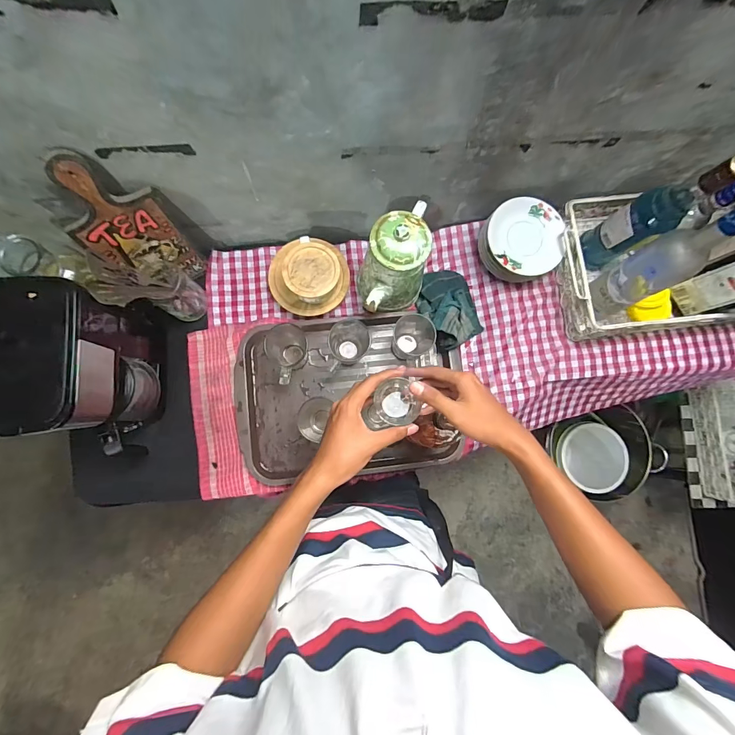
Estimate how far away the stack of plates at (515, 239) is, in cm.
73.3
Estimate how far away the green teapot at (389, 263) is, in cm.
65.6
